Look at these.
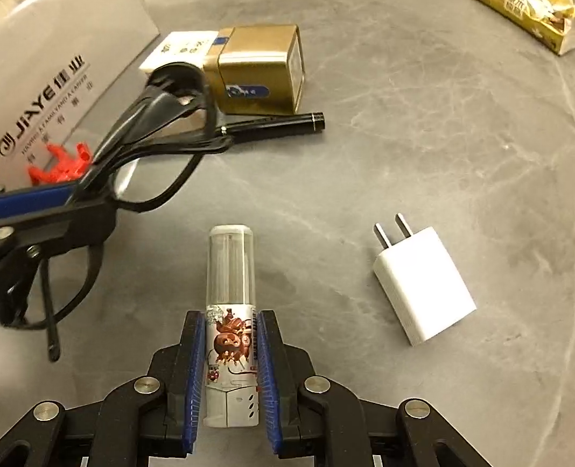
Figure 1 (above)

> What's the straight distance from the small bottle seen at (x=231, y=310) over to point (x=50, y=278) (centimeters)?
approximately 13.6 cm
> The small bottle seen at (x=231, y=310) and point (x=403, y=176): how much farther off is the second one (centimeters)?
approximately 5.7 cm
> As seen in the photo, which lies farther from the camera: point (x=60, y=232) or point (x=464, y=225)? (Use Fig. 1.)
point (x=464, y=225)
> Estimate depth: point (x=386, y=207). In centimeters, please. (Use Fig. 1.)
approximately 16.7 cm
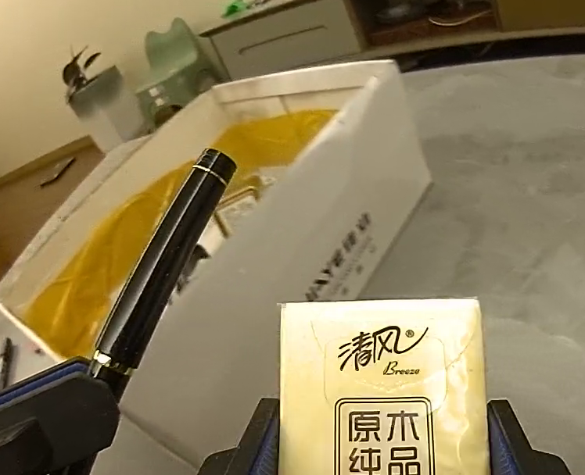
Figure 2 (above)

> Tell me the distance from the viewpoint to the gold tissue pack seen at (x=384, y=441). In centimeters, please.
approximately 9.9 cm
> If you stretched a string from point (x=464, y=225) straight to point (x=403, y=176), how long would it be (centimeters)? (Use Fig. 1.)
approximately 4.3 cm
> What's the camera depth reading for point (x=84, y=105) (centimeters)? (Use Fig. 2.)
approximately 233.1 cm
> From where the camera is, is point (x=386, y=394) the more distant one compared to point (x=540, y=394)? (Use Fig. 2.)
no
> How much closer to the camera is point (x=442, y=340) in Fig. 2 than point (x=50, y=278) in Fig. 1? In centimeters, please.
5.8 cm
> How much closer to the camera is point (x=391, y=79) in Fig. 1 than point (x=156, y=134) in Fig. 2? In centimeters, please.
23.2 cm
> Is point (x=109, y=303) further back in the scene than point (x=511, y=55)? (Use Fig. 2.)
no
